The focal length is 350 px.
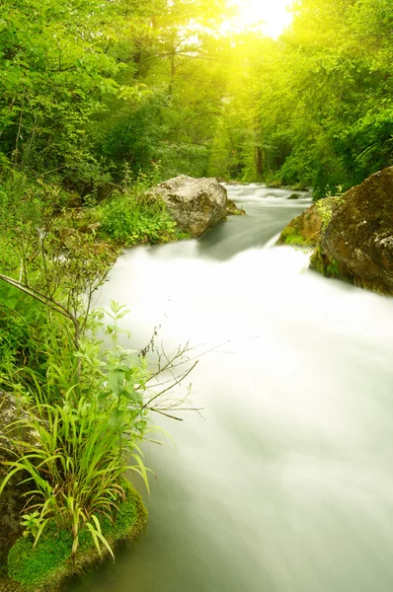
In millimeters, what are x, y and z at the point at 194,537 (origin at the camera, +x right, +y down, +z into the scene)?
(-16, 1530, 2211)

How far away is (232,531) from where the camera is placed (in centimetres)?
225

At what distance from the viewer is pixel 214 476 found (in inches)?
103

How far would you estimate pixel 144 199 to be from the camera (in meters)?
8.77

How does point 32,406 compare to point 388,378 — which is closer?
point 32,406

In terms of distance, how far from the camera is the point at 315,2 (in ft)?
39.0

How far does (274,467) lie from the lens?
2.65m

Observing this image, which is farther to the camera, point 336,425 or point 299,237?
point 299,237

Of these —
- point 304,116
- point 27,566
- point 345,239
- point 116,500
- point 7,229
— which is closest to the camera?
point 27,566

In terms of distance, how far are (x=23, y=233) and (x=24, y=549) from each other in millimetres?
2274

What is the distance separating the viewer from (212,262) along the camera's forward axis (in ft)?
25.6

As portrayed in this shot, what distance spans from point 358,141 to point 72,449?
810 centimetres

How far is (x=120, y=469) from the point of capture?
6.79ft

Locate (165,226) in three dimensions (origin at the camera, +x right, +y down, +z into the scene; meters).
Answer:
(-0.77, -1.72, 8.64)

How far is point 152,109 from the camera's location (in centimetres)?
1115

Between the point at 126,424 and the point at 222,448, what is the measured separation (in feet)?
3.57

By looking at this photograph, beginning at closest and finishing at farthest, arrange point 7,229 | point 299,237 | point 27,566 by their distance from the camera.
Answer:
point 27,566 → point 7,229 → point 299,237

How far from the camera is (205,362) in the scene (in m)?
3.89

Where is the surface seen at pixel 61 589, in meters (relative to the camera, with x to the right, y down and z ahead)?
(-0.69, 1.51, 1.80)

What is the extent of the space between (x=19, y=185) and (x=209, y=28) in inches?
482

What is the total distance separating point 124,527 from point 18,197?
16.4 feet

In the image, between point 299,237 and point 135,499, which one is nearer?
point 135,499

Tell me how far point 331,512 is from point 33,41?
6.10m
